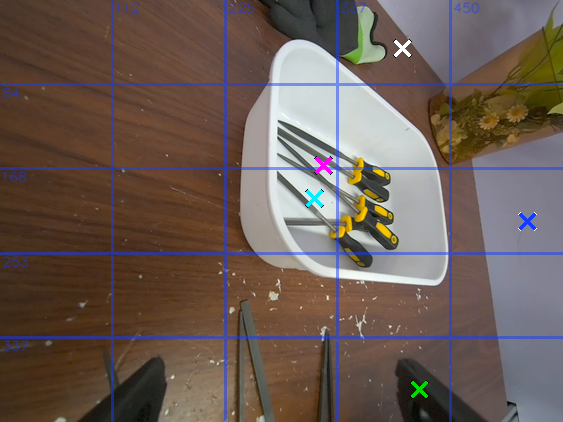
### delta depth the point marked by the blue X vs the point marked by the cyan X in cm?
31.4 cm.

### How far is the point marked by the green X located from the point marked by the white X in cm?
56.8 cm.

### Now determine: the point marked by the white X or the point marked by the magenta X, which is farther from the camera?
The point marked by the white X.

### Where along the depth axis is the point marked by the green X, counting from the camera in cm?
7.2 cm.

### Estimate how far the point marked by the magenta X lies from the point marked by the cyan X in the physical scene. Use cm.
4.1 cm.

